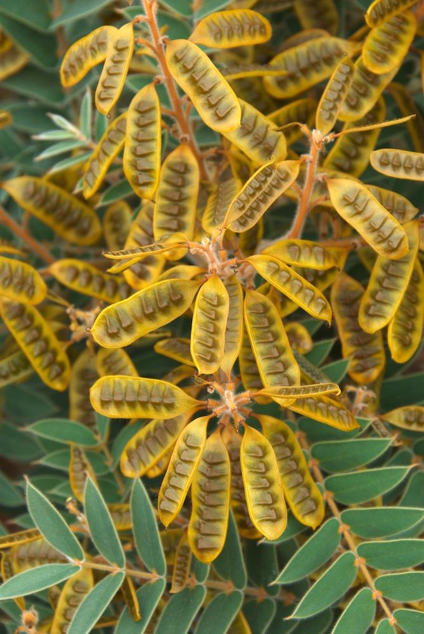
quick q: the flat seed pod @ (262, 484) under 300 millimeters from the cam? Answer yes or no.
no

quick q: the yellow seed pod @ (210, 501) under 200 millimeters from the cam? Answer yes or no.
no

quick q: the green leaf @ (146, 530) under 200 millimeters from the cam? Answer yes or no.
no

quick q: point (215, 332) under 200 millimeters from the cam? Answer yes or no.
no

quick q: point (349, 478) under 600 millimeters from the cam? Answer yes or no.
yes

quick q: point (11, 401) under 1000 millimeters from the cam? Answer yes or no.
yes

